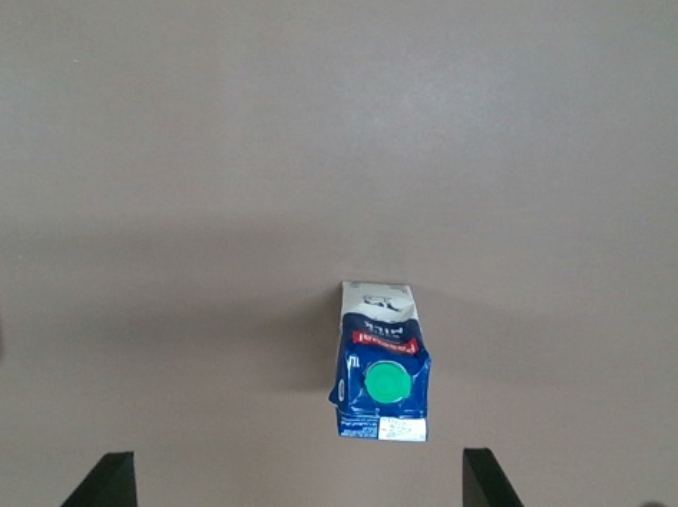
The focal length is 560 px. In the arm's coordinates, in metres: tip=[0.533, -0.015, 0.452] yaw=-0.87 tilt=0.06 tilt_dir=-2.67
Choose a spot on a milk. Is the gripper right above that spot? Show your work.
Milk: pixel (382, 381)
Going straight down, the gripper lands at: (327, 241)
Offset right in the picture: about 0.045 m
Offset up in the picture: about -0.081 m
Picture right, in the arm's axes = (cos(yaw), sin(yaw)) = (cos(-0.87), sin(-0.87)) = (0.645, -0.764)
Picture up, in the arm's axes = (-sin(yaw), cos(yaw)) = (0.764, 0.645)
Move = offset right * picture right + offset up * picture up = 0.045 * (0.645, -0.764) + (-0.081) * (0.764, 0.645) = (-0.033, -0.087) m
New position = tip + move = (0.533, -0.015) + (-0.033, -0.087) = (0.500, -0.102) m
Distance to move = sqrt((-0.033)^2 + (-0.087)^2) = 0.093 m
Lined up (within 0.02 m)? 0.093 >= 0.02, so no
